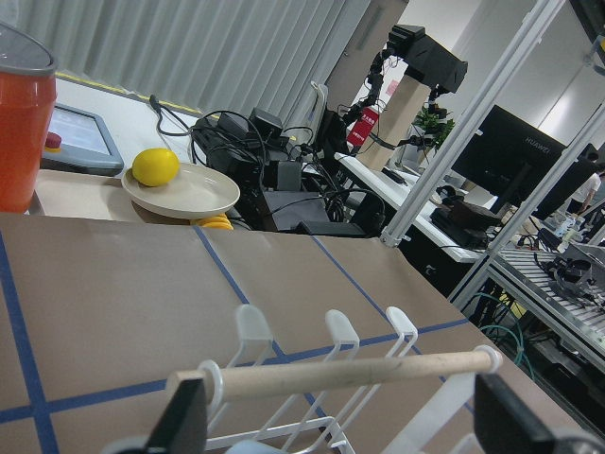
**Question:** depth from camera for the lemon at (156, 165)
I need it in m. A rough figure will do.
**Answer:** 0.75 m.

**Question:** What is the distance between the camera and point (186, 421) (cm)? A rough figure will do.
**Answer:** 12 cm.

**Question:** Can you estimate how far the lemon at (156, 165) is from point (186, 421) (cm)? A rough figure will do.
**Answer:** 68 cm.

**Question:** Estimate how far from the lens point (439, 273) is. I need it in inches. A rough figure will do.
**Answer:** 60 in.

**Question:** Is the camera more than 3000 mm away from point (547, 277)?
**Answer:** No.

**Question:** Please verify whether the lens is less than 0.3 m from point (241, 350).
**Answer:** Yes.

